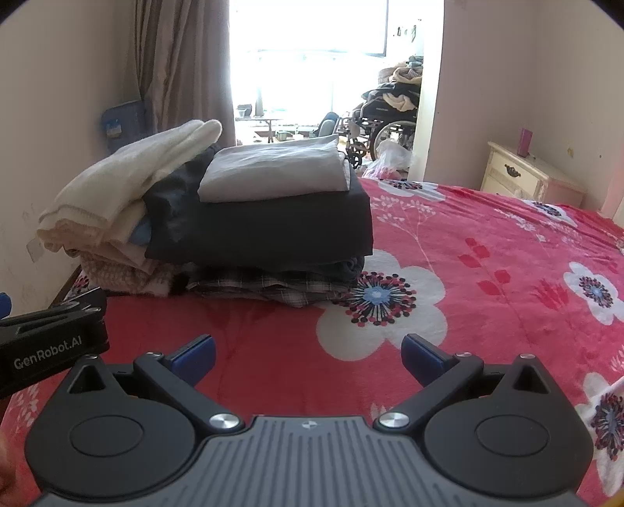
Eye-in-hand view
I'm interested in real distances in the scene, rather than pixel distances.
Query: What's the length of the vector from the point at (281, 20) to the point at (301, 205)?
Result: ~319.7 cm
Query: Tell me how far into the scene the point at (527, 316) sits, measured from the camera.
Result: ~39.9 cm
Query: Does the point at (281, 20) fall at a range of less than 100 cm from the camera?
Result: no
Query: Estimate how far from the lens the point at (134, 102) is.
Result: ~115.7 cm
